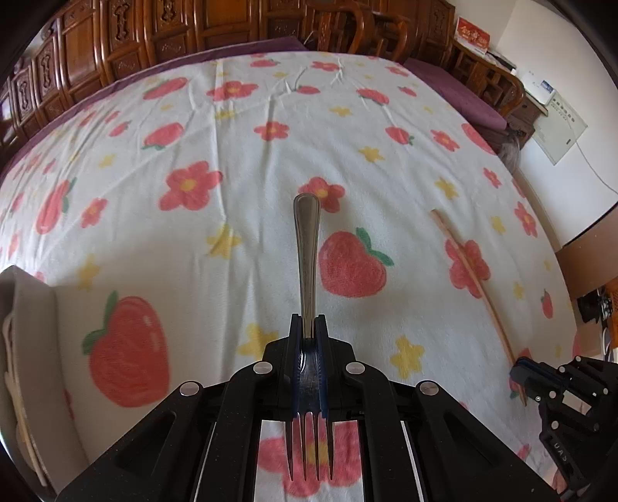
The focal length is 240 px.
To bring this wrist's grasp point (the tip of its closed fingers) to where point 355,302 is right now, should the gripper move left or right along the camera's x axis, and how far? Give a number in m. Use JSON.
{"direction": "right", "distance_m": 0.030}

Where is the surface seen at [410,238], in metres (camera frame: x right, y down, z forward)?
(0.080, -0.019, 0.173)

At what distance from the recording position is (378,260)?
0.162m

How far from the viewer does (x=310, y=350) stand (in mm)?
112

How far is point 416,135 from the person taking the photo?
23.8cm

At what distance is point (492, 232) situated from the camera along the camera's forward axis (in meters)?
0.191

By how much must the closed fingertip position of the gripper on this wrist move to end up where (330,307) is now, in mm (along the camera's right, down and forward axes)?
(14, -7, 15)

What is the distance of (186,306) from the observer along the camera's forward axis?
13.5cm

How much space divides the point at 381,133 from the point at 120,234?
0.905ft

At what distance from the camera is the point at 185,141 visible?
0.196 metres

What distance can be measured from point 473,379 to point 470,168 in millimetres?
243

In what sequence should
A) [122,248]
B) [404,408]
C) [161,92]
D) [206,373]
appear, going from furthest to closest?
[161,92] → [122,248] → [206,373] → [404,408]

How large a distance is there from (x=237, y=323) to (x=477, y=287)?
0.188 m

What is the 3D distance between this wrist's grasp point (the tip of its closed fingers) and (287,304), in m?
0.020

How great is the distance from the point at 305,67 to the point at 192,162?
0.912ft

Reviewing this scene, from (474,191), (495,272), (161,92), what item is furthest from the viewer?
(161,92)

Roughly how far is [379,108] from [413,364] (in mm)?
296

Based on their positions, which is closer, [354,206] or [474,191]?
[354,206]

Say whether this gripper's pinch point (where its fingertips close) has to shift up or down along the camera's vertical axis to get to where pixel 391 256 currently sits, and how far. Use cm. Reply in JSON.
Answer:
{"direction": "up", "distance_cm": 4.0}

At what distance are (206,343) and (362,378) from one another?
3.84 inches

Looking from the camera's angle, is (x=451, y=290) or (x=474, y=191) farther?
(x=474, y=191)

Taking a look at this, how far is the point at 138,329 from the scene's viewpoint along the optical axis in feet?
0.407

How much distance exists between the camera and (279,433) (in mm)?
111

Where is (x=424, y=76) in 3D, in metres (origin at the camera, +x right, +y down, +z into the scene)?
(0.418, -0.672, 0.581)

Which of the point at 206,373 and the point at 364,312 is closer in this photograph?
the point at 206,373

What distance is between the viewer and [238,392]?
66 millimetres

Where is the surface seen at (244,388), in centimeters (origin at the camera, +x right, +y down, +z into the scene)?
(-2.1, 4.1, 6.8)
